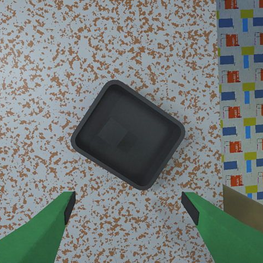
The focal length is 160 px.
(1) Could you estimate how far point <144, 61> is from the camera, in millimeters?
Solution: 269 millimeters
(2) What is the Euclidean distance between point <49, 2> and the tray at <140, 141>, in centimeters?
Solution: 25.8 centimeters
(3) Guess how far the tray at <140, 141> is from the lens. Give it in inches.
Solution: 10.7 inches
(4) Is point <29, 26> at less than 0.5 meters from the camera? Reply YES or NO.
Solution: YES
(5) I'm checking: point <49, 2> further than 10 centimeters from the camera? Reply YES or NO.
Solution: YES
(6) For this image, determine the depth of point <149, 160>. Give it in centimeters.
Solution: 27.6 centimeters
